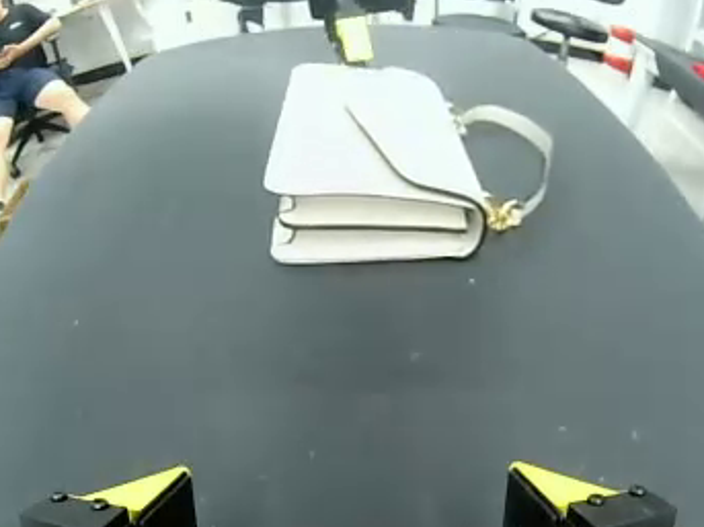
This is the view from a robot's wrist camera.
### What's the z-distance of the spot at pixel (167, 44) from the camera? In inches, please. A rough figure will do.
It's roughly 81 in from the lens.

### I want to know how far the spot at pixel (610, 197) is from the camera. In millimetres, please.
I'd say 341 mm.

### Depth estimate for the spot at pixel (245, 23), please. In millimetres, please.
It's about 1319 mm away.

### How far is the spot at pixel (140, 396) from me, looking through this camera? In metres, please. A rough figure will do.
About 0.21 m.

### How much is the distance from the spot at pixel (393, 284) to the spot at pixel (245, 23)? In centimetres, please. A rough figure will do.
It's about 141 cm.

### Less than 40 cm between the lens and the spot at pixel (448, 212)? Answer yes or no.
Yes.

